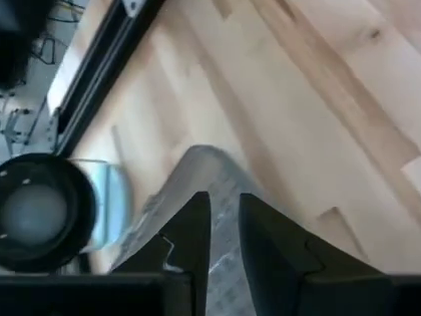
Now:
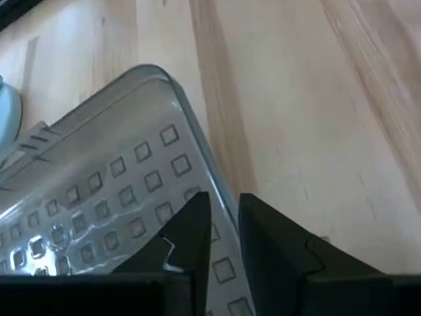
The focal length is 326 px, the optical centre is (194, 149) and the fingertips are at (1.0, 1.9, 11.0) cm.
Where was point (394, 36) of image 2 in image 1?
[336, 64]
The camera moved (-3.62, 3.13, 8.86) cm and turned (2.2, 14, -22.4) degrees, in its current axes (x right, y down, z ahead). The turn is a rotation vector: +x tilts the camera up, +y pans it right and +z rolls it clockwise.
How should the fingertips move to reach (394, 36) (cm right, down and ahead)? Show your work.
In image 1: (336, 64)
Lens distortion: small
Corrected for the turn = (336, 64) rotated by (-2.2, -14, 22.4) degrees = (267, 124)
Shift in x = 267 - 394 = -127 px
Pixels from centre = 267 - 194 = 73 px
Depth = (focal length * move right - pixels from centre * move ahead) / shift = (326 * (-3.62) - 73 * 8.86) / (-127) = (-1180.12 - 646.78) / (-127) = -1826.9 / (-127) = 14.4 cm
Right of the camera: about 9.0 cm
Down from the camera: about -5.1 cm
From the fingertips = (right, down, depth) - fingertips = (9.0, -5.1, 14.4) - (1.0, 1.9, 11.0) = (8.0, -7.0, 3.4) cm
Between the fingers? no
